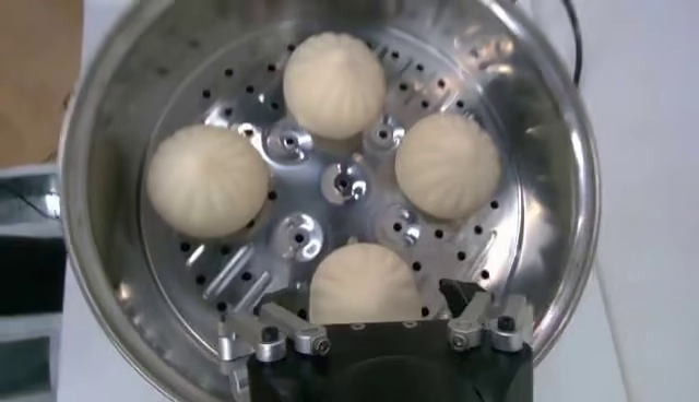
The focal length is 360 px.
Need depth of the point at (21, 174) from the camera.
1) 33.7 in 2) 22.1 in 3) 14.5 in
1
Tell me the distance from the viewpoint to the point at (81, 141).
1) 7.4 in 2) 15.7 in
1
What distance is the point at (533, 182) from the camera at?
1) 6.1 in 2) 9.9 in 3) 16.2 in
2
Please identify which of the point at (50, 155) and the point at (64, 223) is nearest the camera.
1) the point at (64, 223) 2) the point at (50, 155)
1
How much is the distance from the point at (64, 223) to the point at (638, 278)?
1) 58.1 in 2) 36.2 in 3) 22.6 in
3
Camera-wise, the point at (638, 278) or the point at (4, 264), which is closer?
1) the point at (638, 278) 2) the point at (4, 264)
1
